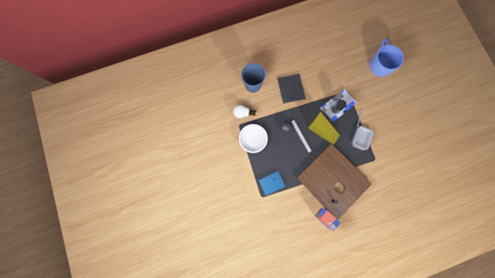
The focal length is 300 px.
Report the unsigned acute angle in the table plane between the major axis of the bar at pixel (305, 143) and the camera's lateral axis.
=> ~63 deg
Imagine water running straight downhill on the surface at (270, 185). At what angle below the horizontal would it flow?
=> ~0 deg
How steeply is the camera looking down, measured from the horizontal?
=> ~82 deg
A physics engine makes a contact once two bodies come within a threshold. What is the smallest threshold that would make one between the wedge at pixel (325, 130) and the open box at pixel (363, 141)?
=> ~4 centimetres
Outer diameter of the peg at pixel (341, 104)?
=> ~3 centimetres
